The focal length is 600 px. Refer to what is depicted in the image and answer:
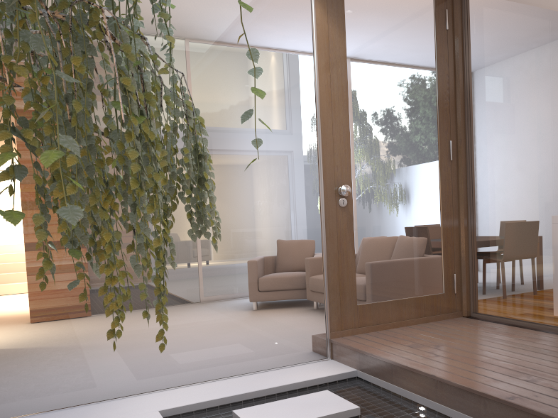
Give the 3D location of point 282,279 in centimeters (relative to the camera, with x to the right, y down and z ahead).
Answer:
(3, 45, 388)

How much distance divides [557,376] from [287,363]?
184cm

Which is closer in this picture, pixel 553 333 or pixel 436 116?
pixel 553 333

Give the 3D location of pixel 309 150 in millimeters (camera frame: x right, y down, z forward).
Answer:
(187, -377, 3970)

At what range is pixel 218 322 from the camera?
148 inches

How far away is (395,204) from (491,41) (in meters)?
1.31

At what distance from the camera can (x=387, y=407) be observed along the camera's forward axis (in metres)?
2.93

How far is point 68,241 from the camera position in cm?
161

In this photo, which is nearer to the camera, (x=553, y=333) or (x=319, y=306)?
(x=553, y=333)

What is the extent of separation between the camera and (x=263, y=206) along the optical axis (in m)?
3.86

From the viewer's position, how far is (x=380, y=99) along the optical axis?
4152mm

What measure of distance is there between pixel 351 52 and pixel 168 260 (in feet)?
9.01

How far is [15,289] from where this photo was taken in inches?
136

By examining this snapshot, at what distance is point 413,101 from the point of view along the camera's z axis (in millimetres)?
4235

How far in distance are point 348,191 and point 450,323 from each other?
3.96 ft

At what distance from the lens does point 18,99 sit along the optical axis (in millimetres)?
3502

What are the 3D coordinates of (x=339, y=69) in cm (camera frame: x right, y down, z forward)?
(38, -92, 405)

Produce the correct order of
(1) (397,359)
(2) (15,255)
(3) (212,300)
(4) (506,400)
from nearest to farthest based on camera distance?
(4) (506,400)
(1) (397,359)
(2) (15,255)
(3) (212,300)

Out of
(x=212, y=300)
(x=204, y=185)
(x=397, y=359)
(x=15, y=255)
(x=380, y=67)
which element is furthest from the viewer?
(x=380, y=67)

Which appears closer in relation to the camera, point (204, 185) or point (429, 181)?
point (204, 185)

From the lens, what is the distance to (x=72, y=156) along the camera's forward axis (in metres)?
1.16

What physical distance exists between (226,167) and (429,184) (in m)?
1.43

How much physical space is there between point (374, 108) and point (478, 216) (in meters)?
1.09
